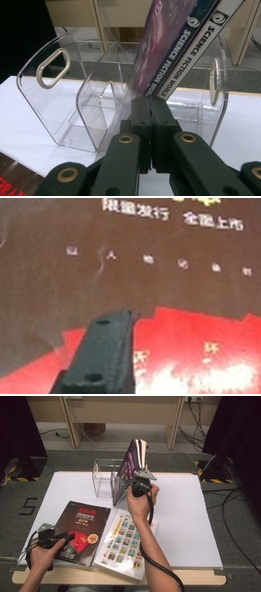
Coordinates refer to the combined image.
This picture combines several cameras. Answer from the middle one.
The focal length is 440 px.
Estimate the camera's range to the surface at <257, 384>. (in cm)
Roughly 13.5 cm from the viewpoint.

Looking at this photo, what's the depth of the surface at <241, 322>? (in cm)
About 14.8 cm from the camera.

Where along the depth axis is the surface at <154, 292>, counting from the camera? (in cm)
14.6 cm, roughly.

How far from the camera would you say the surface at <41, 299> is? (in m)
Close to 0.134 m.

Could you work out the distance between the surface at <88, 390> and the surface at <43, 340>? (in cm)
It comes to 6.0 cm.

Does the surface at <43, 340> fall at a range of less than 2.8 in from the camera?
no

